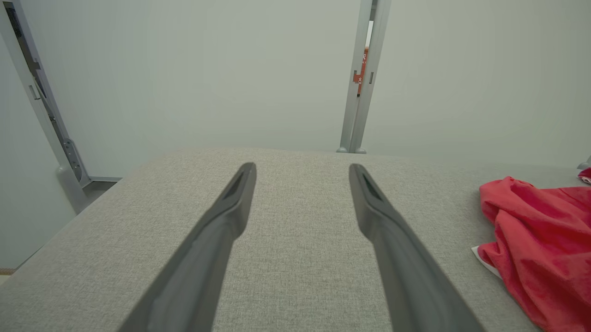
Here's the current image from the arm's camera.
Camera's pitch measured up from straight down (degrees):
58 deg
